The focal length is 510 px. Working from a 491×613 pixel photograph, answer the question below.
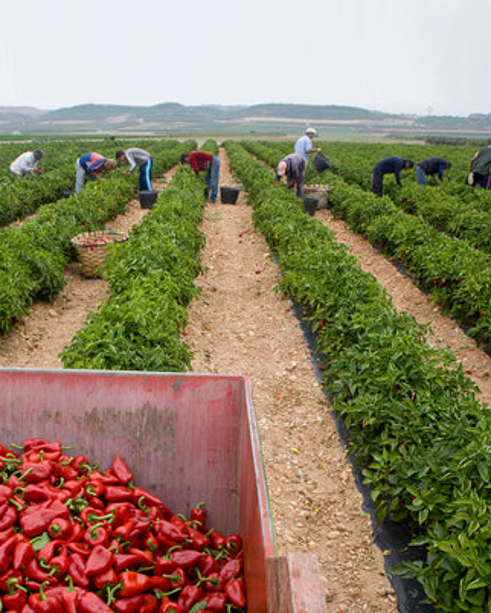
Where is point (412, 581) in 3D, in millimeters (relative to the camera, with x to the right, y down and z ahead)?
(1069, 1769, 3620)

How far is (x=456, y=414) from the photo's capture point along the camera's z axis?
13.3ft

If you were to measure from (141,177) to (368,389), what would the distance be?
1185 centimetres

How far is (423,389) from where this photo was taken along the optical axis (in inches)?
174

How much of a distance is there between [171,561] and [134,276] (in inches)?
174

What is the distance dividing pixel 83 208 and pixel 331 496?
28.7 ft

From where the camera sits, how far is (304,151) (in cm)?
1667

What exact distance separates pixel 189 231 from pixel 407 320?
5.04 meters

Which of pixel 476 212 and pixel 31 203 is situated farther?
pixel 31 203

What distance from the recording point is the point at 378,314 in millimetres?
5624

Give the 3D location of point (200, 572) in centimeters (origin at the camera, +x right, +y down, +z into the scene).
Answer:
(-23, 128, 261)

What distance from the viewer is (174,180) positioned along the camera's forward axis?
1533 cm

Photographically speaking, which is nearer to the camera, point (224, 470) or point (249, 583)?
point (249, 583)

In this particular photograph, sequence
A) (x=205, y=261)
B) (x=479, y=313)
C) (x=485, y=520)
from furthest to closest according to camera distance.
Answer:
(x=205, y=261) > (x=479, y=313) > (x=485, y=520)

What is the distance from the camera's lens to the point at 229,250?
11548 millimetres

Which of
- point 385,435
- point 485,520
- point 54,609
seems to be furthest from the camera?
point 385,435

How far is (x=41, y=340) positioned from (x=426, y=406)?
16.4 ft

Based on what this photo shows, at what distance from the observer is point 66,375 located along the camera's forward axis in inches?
119

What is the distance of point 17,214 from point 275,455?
10.8 m

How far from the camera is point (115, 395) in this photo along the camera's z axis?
304cm

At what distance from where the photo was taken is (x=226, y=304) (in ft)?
27.9

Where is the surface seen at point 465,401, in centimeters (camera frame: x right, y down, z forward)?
(168, 71, 419)

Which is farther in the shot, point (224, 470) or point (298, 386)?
point (298, 386)
